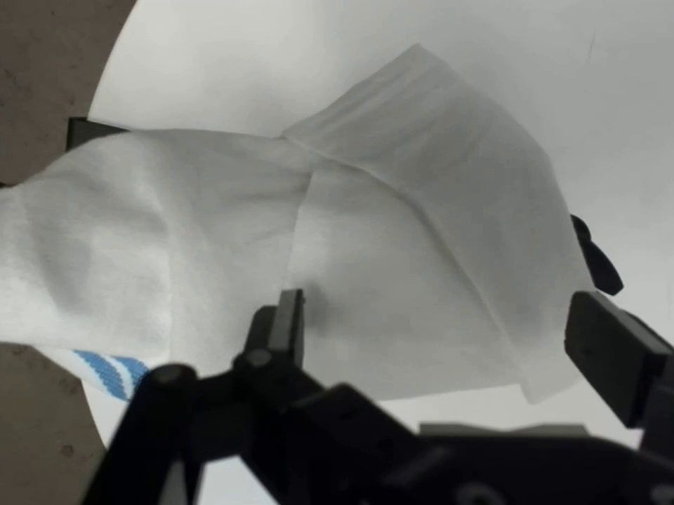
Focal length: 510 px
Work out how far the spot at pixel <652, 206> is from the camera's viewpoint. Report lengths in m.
0.399
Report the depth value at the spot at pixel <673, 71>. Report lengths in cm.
37.7
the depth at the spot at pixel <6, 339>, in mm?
177
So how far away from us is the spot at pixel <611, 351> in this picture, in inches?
5.4
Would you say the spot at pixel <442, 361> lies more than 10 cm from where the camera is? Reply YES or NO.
YES
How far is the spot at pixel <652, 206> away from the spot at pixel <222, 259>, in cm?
36.2
